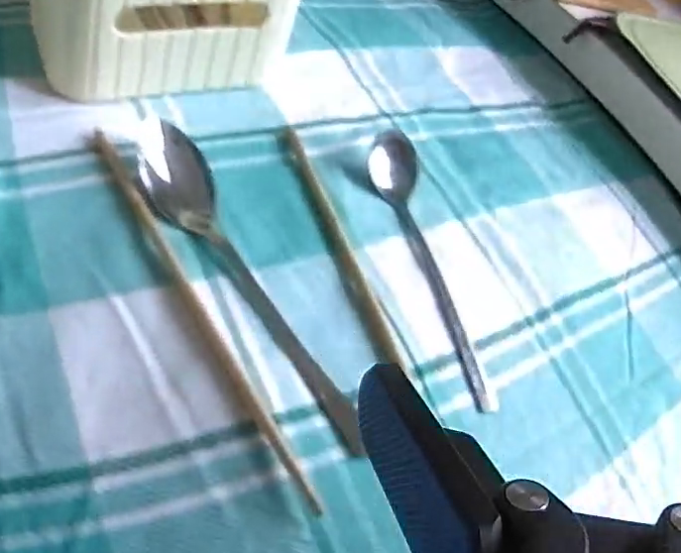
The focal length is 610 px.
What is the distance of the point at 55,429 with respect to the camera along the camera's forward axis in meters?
0.221

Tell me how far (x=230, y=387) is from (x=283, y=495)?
53 millimetres

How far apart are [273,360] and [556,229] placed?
24.1 cm

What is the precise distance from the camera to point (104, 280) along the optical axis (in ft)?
0.884

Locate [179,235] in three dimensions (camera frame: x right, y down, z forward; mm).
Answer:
(-81, -21, 301)

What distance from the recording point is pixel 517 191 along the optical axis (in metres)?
0.427

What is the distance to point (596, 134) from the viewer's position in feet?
1.735

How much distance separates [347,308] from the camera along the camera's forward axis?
31.2 cm

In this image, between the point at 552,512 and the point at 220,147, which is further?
the point at 220,147

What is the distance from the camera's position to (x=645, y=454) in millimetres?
323

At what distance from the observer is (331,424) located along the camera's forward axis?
269mm

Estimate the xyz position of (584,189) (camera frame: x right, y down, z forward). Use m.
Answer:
(0.199, -0.062, 0.462)

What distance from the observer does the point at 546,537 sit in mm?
79

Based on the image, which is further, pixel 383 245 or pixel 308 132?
pixel 308 132

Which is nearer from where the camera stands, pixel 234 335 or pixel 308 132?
pixel 234 335

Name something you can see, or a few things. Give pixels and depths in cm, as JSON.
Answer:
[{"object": "small spoon", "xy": [416, 237], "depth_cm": 36.1}, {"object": "large spoon", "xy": [191, 199], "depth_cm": 30.6}]

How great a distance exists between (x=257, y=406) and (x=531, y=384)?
0.158m

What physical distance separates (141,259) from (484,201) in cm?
23.2
